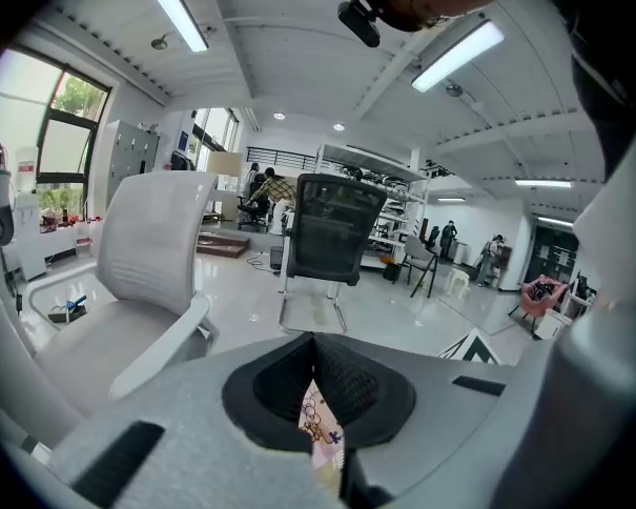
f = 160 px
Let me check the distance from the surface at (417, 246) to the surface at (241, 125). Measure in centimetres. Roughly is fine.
Straight line: 810cm.

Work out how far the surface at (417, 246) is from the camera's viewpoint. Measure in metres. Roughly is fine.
About 1.87m.

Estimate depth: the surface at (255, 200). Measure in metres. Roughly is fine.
I'd say 2.99m.

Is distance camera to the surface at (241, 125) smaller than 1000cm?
Yes

